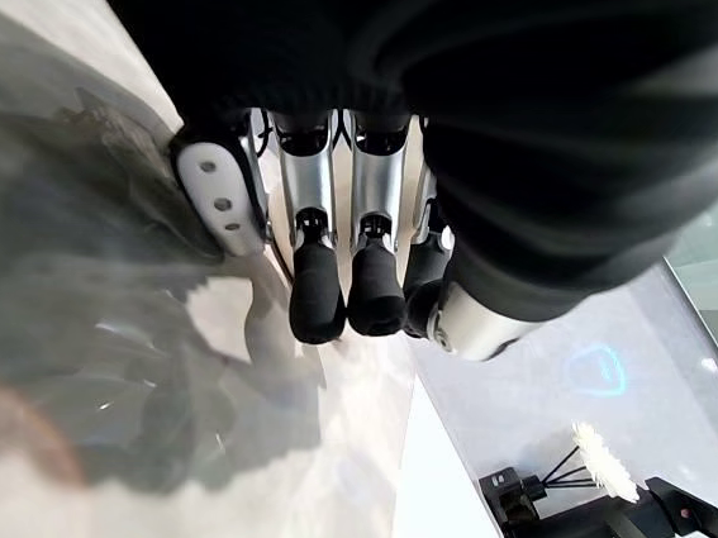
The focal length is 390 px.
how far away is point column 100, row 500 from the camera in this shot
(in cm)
7.4 cm.

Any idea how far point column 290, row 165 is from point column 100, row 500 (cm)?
9.5 cm.

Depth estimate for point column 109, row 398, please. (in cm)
8.6 cm.

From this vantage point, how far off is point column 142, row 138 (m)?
0.134 m.

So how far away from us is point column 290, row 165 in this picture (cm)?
12.3 cm.

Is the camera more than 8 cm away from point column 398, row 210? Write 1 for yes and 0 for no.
1

